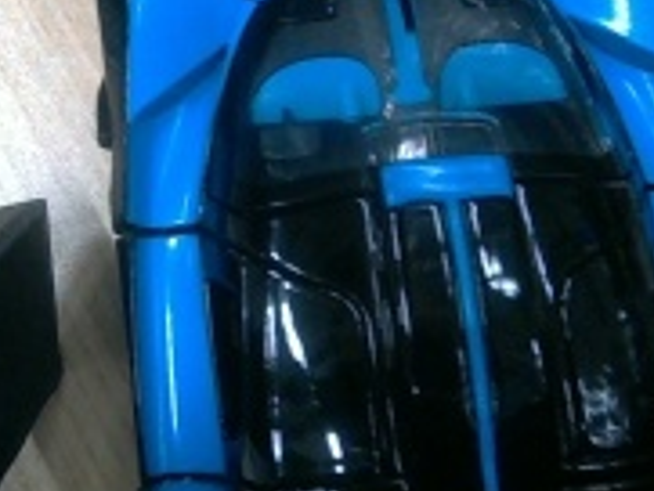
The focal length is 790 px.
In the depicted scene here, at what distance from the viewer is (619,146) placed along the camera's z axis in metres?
0.075

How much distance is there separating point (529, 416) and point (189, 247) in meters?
0.033

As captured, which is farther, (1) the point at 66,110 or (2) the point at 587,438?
(1) the point at 66,110

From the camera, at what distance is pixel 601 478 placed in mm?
70

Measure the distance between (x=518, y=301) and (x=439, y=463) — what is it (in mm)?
16

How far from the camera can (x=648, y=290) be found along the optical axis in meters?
0.073

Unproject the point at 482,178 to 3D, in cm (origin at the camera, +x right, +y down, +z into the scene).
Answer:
(1.4, -0.6, 7.1)

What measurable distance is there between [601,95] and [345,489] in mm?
43

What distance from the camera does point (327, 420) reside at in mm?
69

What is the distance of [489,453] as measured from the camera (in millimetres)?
68

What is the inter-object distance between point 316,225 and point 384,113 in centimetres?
1.3

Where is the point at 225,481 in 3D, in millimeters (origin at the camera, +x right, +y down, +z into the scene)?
(-9, 21, 70)

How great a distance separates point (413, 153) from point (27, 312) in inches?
1.66

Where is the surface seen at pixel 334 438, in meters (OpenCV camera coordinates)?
(0.001, 0.017, 0.069)

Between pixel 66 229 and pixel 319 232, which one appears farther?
pixel 66 229

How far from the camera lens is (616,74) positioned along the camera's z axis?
0.076 m

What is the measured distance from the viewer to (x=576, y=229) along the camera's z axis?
0.072 meters

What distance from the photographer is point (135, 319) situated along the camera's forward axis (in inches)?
2.85

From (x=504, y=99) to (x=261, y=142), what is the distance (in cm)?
2.3

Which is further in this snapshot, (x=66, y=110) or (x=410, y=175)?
(x=66, y=110)

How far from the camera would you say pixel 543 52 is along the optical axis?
0.075 m
